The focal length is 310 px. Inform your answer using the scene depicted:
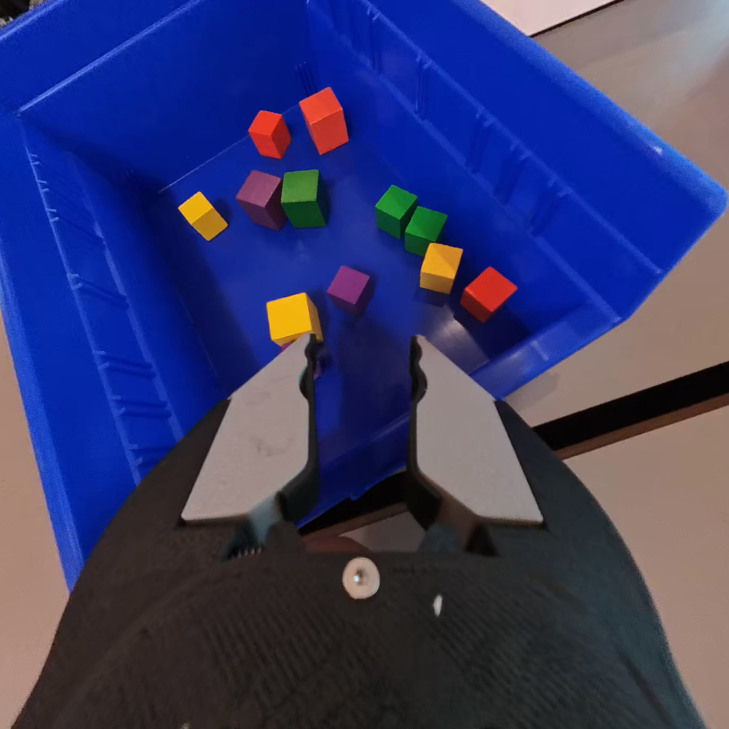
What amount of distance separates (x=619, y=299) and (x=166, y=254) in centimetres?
28.8

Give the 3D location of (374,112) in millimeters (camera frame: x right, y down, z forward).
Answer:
(7, -167, 204)

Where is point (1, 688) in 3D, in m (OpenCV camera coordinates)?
(-0.215, 0.192, 0.181)

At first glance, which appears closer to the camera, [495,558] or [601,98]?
[495,558]

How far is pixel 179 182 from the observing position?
254 mm

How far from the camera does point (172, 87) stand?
8.18 inches

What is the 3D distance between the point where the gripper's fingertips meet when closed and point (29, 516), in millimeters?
258

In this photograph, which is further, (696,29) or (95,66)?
(696,29)

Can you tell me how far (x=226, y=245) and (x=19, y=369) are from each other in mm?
154

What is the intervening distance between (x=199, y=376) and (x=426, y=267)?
154mm

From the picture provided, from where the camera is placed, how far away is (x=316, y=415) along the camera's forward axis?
191 mm

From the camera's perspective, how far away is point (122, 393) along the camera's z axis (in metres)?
0.13

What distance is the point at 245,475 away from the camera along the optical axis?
7.0cm

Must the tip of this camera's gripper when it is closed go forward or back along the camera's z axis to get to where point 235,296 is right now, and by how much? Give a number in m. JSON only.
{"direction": "forward", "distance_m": 0.067}

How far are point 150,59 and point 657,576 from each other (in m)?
0.41

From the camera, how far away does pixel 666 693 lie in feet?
0.14

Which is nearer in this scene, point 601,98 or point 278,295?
point 601,98

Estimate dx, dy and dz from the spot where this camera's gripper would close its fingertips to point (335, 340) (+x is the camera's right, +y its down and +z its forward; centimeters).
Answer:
(-1.9, -0.1, 4.8)

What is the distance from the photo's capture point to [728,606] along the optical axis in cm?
14.1

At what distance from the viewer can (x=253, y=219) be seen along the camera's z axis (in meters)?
0.23

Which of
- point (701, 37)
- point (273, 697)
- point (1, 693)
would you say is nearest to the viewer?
point (273, 697)

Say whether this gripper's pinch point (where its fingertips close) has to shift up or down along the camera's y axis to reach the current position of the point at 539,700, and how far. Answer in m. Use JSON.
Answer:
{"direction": "down", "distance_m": 0.057}

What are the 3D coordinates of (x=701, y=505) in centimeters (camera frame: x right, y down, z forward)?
(16.7, 7.0, 15.2)

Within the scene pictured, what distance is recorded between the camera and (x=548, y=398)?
17.5 cm

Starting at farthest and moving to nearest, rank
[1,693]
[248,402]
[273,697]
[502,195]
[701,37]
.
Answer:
[701,37]
[1,693]
[502,195]
[248,402]
[273,697]

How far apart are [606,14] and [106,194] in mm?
395

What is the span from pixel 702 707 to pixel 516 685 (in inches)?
7.63
